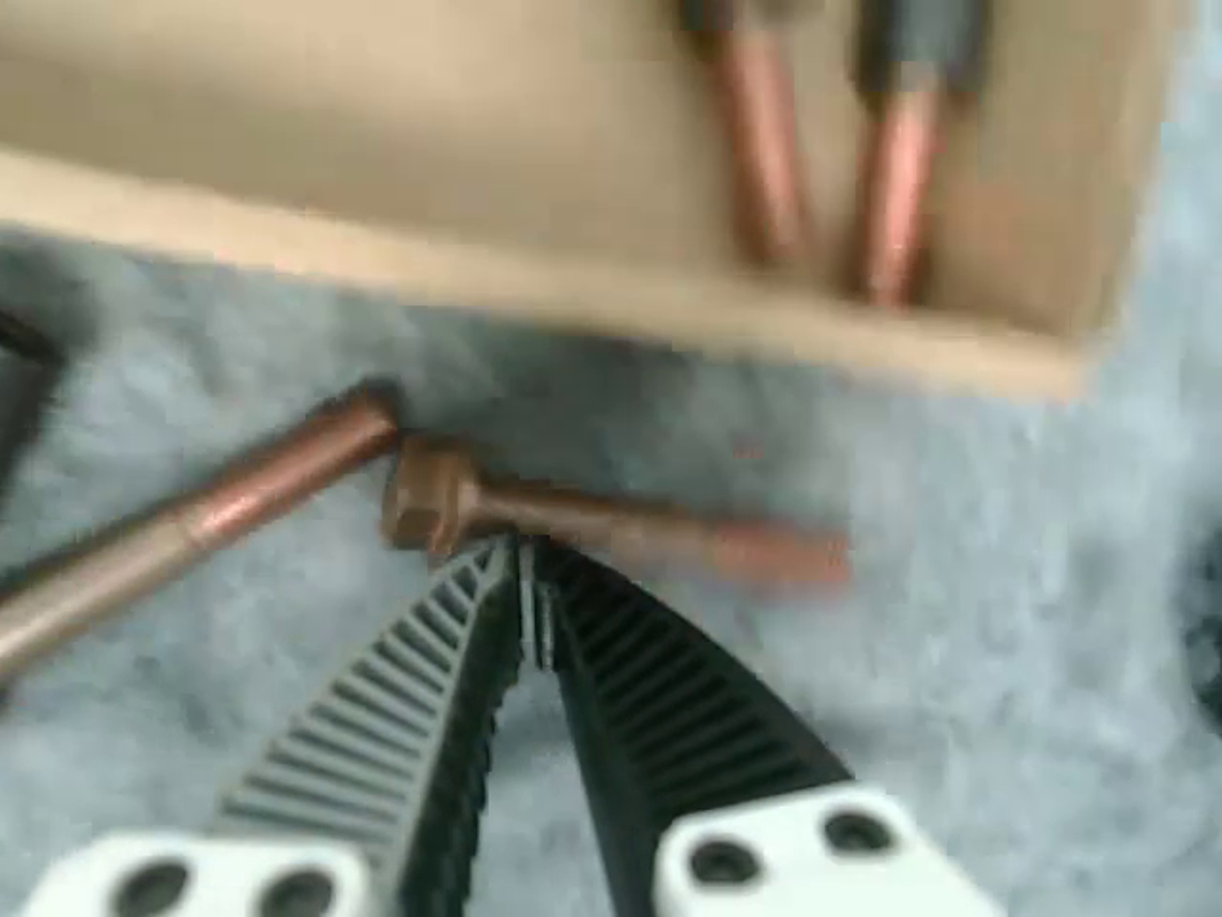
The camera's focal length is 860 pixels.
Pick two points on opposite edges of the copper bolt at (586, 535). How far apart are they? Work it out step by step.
Real span: about 6.5 cm
Edges: (388, 489), (794, 584)
Span in the image = sqrt((794 - 388)^2 + (584 - 489)^2) = 417 px
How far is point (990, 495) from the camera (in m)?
0.141
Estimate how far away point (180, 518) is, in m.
0.116
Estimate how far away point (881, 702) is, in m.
0.144
